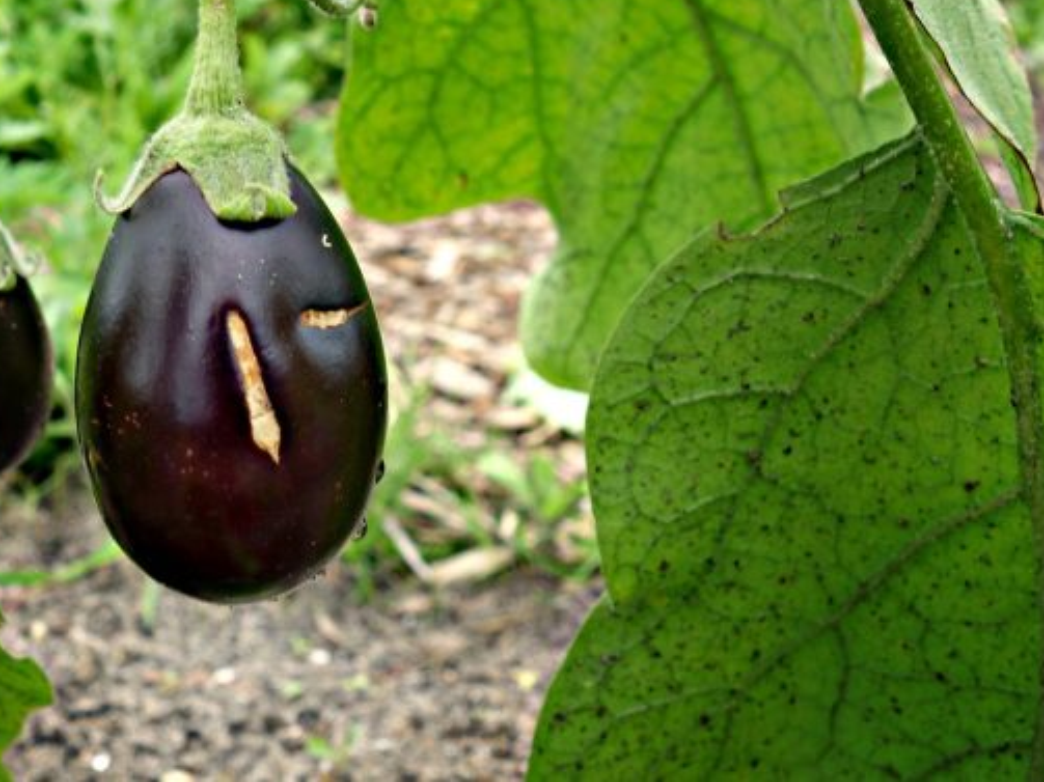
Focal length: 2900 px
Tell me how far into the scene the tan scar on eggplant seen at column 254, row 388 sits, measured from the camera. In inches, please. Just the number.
26.1
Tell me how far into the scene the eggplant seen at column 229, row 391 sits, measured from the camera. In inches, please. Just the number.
26.1
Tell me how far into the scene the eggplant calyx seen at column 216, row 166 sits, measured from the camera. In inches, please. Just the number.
27.1
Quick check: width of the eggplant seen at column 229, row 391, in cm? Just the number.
7.2
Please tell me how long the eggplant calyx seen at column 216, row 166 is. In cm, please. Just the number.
4.5
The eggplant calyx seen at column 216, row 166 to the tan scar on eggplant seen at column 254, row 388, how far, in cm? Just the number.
5.8
